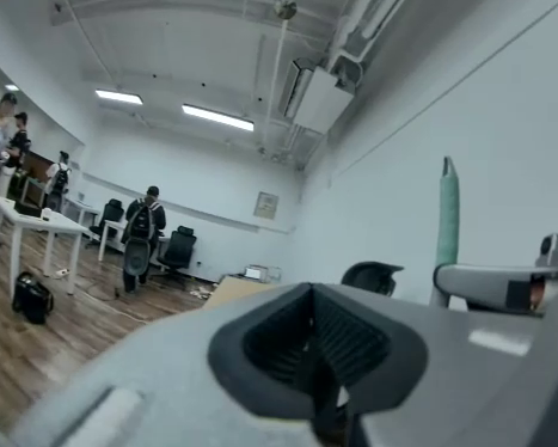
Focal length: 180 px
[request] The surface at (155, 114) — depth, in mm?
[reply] Roughly 3254 mm
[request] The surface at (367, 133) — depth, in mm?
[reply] Roughly 1509 mm
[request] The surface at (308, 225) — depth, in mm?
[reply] Roughly 2861 mm
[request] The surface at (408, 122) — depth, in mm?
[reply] Roughly 931 mm
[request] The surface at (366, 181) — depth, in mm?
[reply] Roughly 1425 mm
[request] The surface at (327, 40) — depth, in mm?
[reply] Roughly 1254 mm
